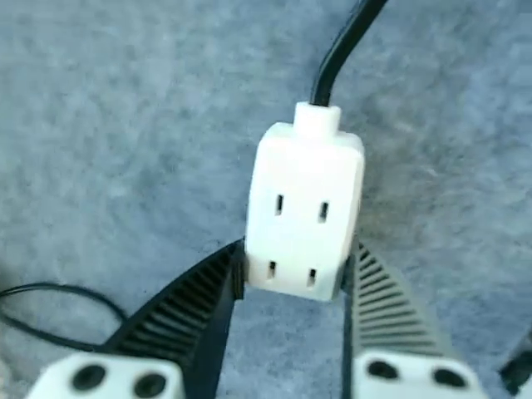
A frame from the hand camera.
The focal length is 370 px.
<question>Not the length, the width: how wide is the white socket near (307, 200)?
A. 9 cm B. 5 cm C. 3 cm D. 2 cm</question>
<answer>C</answer>
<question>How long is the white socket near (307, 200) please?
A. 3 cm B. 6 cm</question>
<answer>B</answer>
